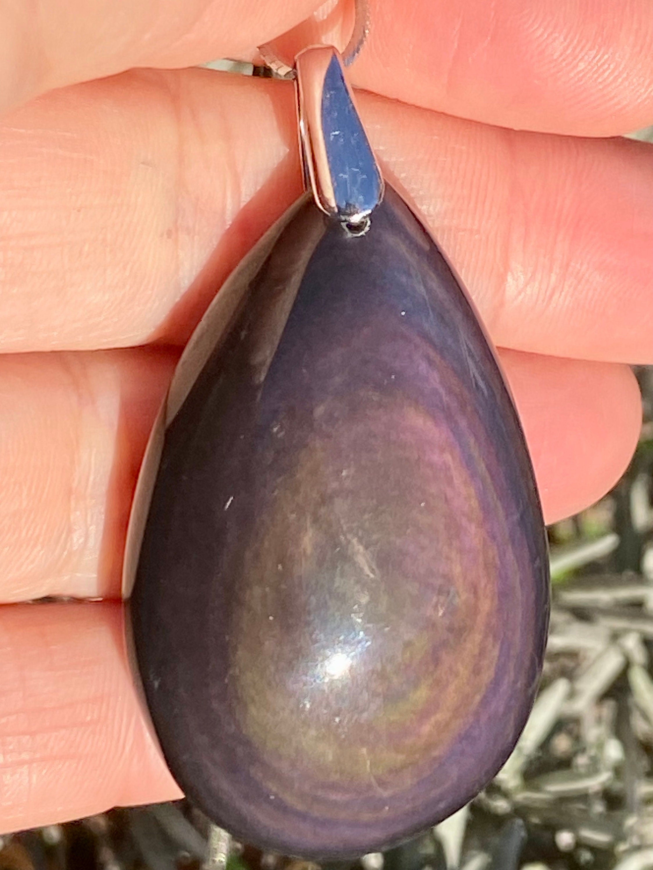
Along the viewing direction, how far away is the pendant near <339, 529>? 10.6cm.
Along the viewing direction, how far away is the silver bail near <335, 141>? 11.0cm.
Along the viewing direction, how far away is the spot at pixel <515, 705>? 11.1cm.
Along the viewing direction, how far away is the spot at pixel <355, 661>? 10.5cm.
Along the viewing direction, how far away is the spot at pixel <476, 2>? 12.0cm.
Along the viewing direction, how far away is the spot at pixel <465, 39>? 12.1cm.
